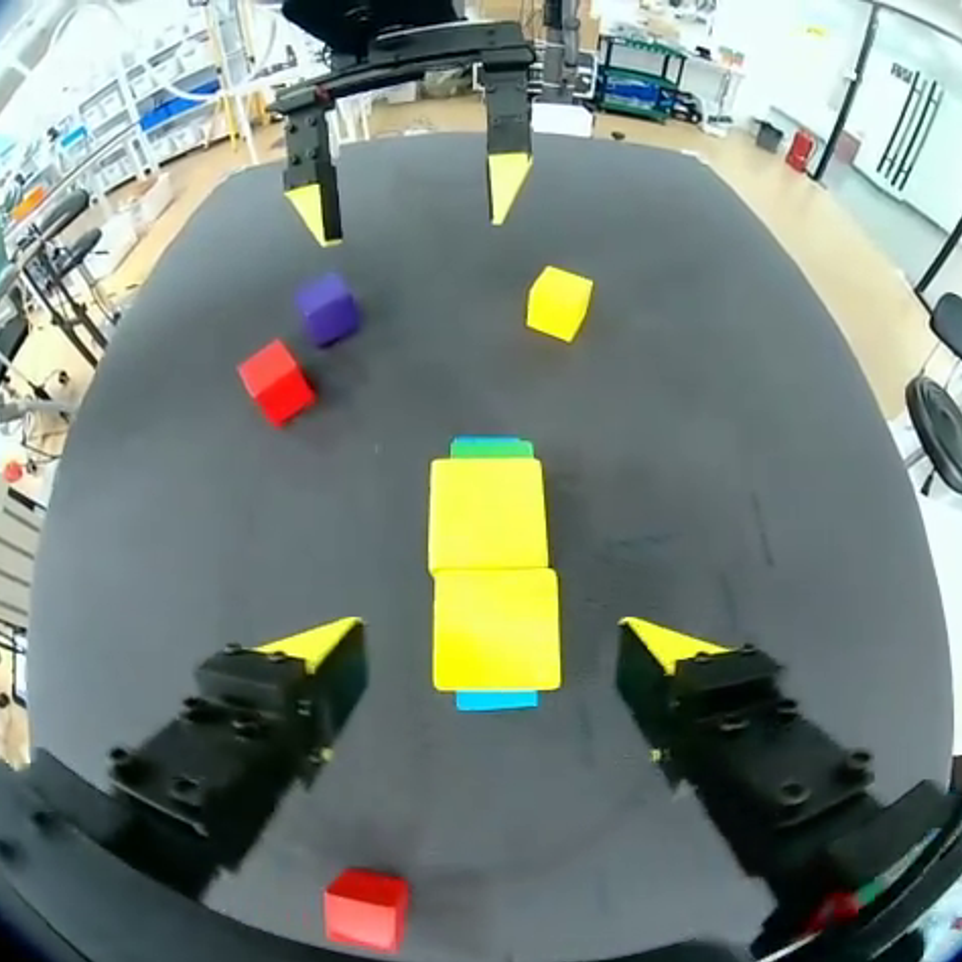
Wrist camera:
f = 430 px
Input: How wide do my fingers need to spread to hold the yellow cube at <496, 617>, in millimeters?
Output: approximately 30 millimeters
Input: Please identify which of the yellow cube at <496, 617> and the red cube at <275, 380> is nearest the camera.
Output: the yellow cube
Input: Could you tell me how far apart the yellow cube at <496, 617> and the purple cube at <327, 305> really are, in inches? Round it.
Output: approximately 8 inches
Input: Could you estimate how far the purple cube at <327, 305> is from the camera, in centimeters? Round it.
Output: approximately 23 centimeters
